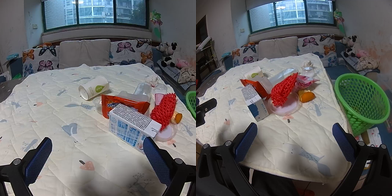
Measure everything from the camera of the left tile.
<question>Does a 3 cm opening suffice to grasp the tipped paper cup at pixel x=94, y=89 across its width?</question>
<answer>nope</answer>
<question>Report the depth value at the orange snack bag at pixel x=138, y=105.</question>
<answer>22.7 cm</answer>
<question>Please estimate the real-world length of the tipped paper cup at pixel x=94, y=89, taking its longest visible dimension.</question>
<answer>10.6 cm</answer>
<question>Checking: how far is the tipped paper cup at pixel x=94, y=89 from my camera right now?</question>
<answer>35.3 cm</answer>
